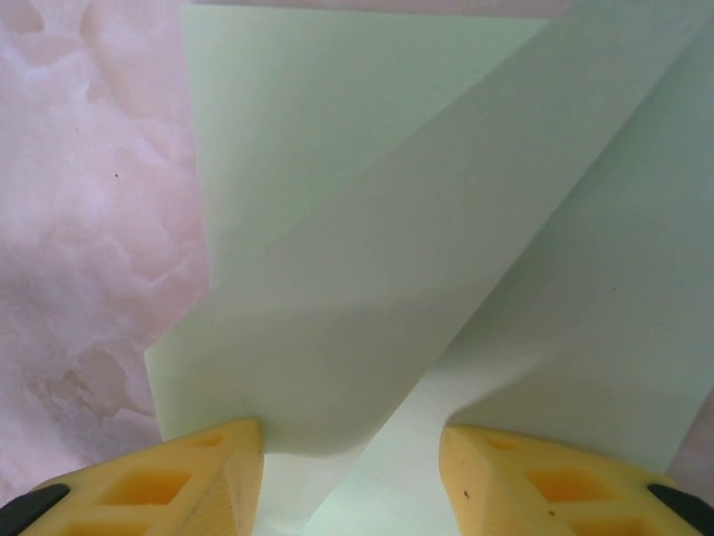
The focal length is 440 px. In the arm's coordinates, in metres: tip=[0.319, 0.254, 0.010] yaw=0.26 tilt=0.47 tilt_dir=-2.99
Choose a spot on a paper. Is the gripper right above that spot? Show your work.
Paper: at (368, 222)
Spot straight below the gripper: (367, 427)
Gap right in the image ≈ 0.000 m
Gap up in the image ≈ 0.047 m
Image right, in the arm's axes = (cos(yaw), sin(yaw)) = (cos(0.26), sin(0.26)) = (0.966, 0.257)
Image up, in the arm's axes = (-sin(yaw), cos(yaw)) = (-0.257, 0.966)
Move = gap right * image right + gap up * image up = 0.000 * (0.966, 0.257) + 0.047 * (-0.257, 0.966) = (-0.012, 0.045) m
New position = tip + move = (0.319, 0.254) + (-0.012, 0.045) = (0.307, 0.299) m
Distance to move = sqrt((-0.012)^2 + 0.045^2) = 0.047 m
Lined up (within 0.02 m)? 0.047 >= 0.02, so no
